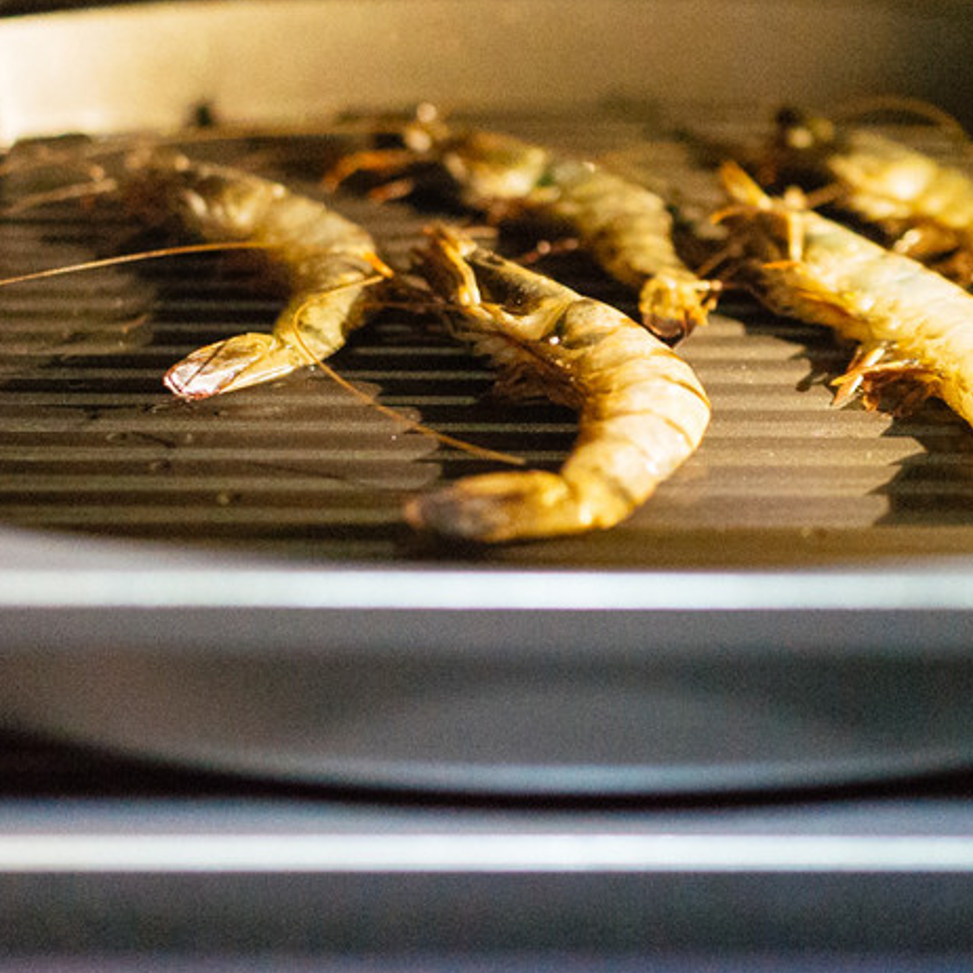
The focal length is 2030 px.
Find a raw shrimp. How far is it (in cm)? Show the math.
Pixel: (559, 203)
Opposite edges: (403, 129), (717, 289)
Apparent size = sqrt((717 - 403)^2 + (289 - 129)^2) = 352 px
Actual size ≈ 8.0 cm
Depth = focal length * actual size / apparent size = 2030 * 8.0 / 352 = 46.1 cm
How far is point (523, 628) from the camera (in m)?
0.296
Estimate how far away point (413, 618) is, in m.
0.295
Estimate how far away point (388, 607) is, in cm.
29.4
